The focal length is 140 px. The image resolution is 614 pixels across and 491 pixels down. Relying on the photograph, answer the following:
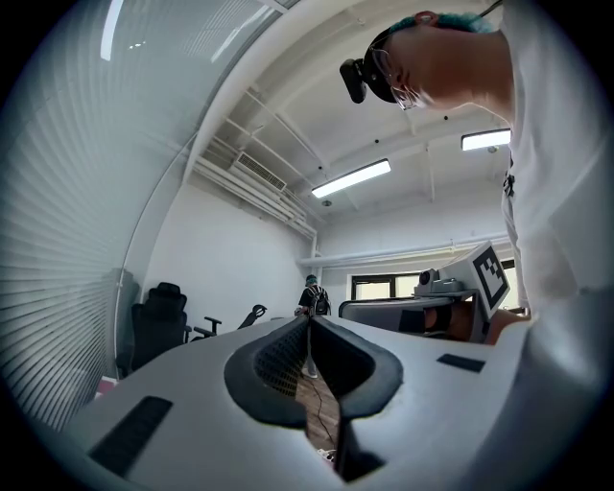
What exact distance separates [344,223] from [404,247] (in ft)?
5.128

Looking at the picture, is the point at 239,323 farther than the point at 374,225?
No

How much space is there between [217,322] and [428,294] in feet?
7.088

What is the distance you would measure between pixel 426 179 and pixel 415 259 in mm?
1498

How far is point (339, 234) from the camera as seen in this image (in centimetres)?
335.2

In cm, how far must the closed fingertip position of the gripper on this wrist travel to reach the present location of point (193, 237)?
240.7

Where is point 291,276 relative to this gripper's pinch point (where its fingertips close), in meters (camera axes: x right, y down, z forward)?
(-0.376, 0.664, 3.129)

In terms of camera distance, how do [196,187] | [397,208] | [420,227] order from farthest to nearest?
[397,208] > [420,227] > [196,187]

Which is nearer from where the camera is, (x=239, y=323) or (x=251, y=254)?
(x=239, y=323)

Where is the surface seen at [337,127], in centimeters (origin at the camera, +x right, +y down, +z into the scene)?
(42.2, -167.4, 168.9)

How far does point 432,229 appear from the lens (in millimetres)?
2126

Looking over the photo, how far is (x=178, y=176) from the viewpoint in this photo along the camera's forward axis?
118.7cm

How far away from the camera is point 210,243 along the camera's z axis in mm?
2018

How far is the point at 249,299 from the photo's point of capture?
237.2 centimetres

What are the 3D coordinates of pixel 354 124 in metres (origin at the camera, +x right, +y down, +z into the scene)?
(0.651, -1.677, 1.603)

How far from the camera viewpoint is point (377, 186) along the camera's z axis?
2.521 metres

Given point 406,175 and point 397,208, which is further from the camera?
point 397,208

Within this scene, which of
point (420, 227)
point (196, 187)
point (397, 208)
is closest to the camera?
point (196, 187)

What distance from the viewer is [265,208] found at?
2.571 m

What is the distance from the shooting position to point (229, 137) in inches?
73.70

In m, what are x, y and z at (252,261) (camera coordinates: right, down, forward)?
(-1.002, 0.296, 2.558)

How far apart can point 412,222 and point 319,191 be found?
187.3 centimetres

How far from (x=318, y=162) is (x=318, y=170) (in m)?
0.166

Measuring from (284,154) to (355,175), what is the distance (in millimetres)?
1288

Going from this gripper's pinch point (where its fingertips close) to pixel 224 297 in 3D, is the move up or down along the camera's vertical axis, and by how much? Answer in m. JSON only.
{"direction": "down", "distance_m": 0.783}

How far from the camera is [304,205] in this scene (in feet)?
9.901

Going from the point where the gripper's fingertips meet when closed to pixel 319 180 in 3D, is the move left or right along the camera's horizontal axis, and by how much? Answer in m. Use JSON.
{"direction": "right", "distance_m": 0.237}
